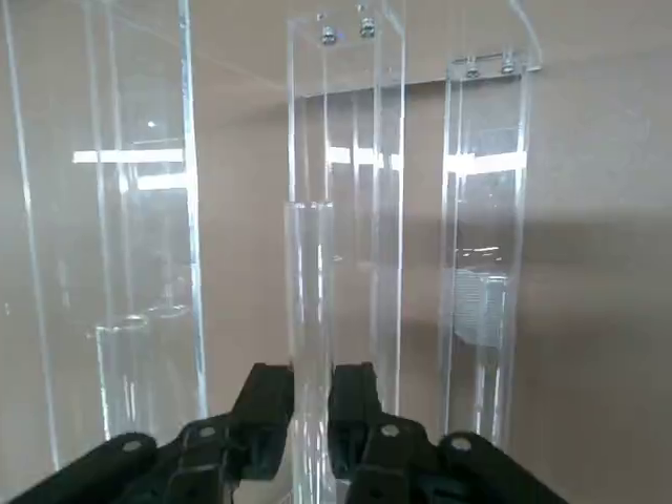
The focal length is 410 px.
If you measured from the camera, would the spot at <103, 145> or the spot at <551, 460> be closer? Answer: the spot at <551, 460>
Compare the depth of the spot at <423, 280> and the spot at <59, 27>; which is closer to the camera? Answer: the spot at <423, 280>
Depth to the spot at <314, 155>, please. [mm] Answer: 301 millimeters
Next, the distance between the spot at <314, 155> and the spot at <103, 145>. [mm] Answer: 241 millimeters
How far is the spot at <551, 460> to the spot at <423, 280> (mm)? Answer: 140 millimeters
